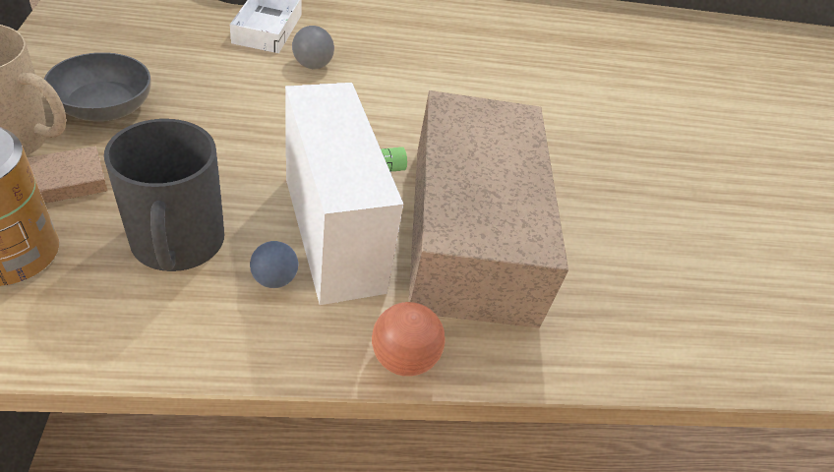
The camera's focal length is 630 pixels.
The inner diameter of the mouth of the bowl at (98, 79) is 95 mm.
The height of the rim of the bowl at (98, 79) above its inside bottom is 26 mm.
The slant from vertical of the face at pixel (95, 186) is 1°.
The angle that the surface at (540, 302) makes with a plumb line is 0°.
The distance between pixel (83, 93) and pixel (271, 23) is 261 mm.
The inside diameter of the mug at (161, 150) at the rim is 74 mm.
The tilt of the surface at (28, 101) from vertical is 3°.
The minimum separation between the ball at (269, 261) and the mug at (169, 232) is 39 mm.
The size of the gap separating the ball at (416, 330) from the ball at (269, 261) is 84 mm.
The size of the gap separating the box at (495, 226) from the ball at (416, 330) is 17 mm.
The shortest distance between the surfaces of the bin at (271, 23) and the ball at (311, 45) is 22 mm.
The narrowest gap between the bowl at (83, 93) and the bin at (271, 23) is 132 mm.
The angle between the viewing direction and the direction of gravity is 44°.
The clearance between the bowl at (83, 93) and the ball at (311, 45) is 165 mm.
